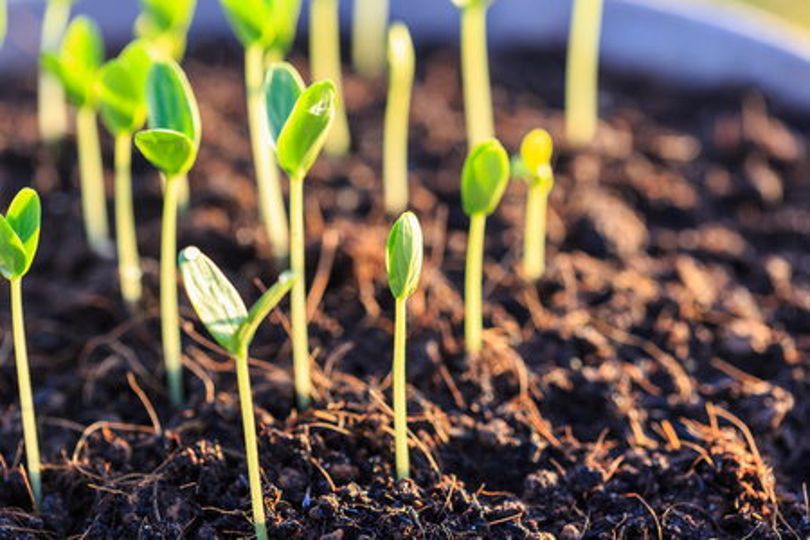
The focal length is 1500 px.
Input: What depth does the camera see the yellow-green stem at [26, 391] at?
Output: 11.1 inches.
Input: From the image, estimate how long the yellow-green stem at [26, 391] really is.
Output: 1.7 inches.
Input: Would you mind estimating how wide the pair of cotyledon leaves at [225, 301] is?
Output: 0.7 inches.
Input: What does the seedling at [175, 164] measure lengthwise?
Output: 2.6 inches.
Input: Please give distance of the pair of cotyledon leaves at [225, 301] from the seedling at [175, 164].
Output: 1.4 inches.
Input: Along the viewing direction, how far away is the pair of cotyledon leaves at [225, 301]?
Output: 10.3 inches.
